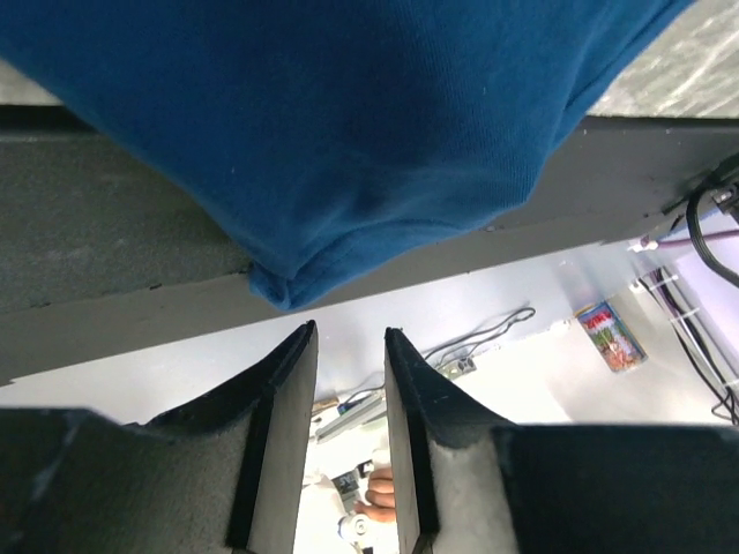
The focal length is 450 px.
Give me the depth of the blue fabric at (348, 135). -> ~0.105 m
